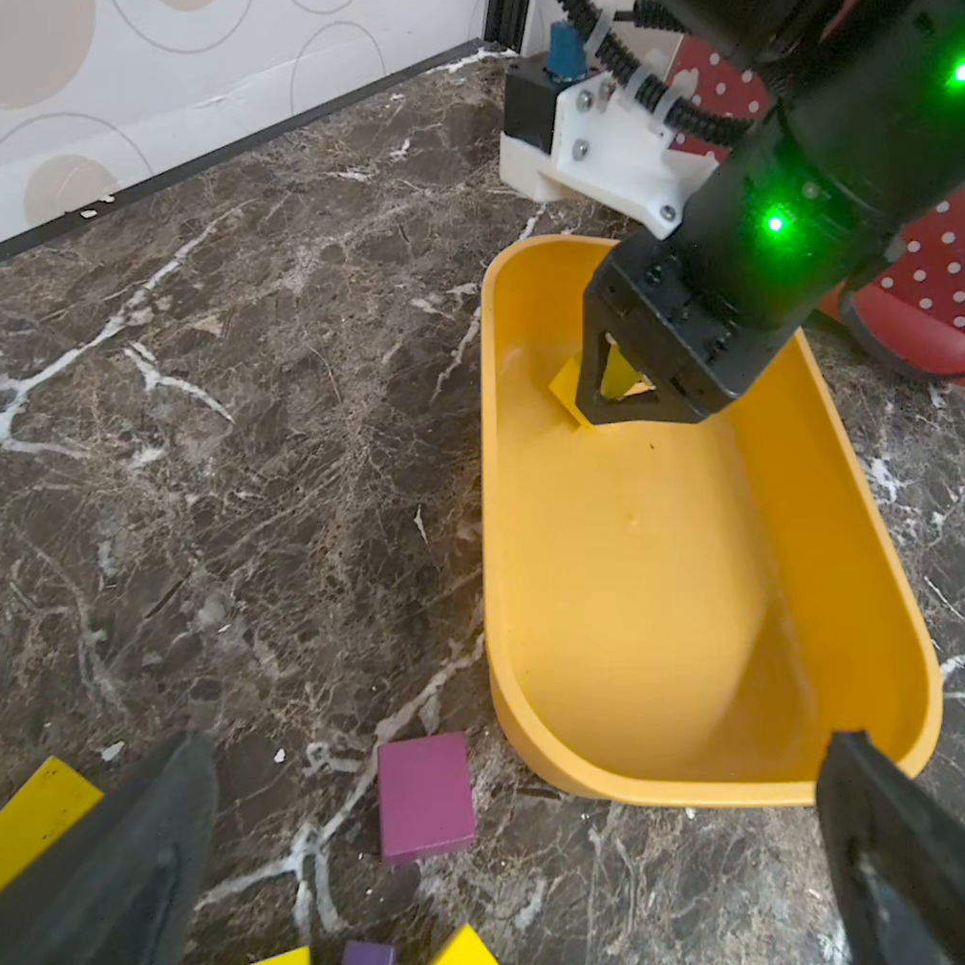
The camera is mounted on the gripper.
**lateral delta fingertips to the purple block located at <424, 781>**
3.0 centimeters to the left

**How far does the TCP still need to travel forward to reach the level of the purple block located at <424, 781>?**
~7.3 centimeters

